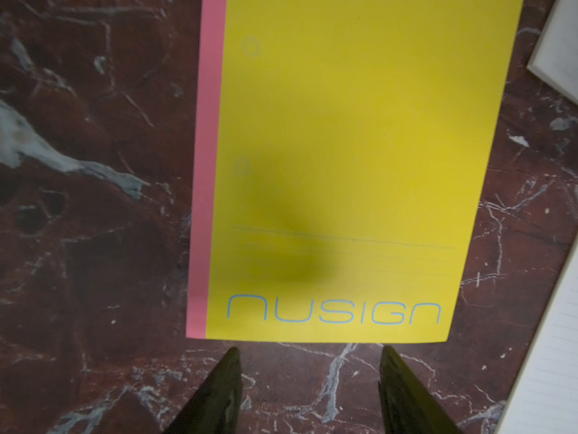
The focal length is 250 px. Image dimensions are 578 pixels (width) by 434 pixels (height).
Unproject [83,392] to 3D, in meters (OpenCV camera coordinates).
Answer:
(-0.102, 0.083, 0.133)

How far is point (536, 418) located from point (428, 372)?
0.102 metres

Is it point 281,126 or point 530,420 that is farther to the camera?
point 530,420

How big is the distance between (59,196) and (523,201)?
0.242 meters

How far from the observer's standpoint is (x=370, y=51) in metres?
0.116

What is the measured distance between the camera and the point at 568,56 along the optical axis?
0.398ft

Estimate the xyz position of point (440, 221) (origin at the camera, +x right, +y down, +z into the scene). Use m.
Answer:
(0.086, 0.002, 0.132)

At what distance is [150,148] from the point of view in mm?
116

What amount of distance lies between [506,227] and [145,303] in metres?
0.205

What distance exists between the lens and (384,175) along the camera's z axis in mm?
127

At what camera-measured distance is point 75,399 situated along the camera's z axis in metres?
0.133

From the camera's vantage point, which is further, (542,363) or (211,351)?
(542,363)

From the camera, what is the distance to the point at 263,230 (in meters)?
0.126

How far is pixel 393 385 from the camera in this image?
0.075 m

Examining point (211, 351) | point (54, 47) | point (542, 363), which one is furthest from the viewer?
point (542, 363)

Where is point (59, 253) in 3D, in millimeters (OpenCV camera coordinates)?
(-103, 15, 121)

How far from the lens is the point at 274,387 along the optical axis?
14.3 centimetres

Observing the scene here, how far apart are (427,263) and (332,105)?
98mm

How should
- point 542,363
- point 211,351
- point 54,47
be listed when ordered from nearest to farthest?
point 54,47
point 211,351
point 542,363

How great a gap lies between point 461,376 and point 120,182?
223 mm

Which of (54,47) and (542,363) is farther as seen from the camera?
(542,363)

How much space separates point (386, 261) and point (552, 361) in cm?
14.9

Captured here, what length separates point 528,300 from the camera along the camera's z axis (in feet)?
0.486
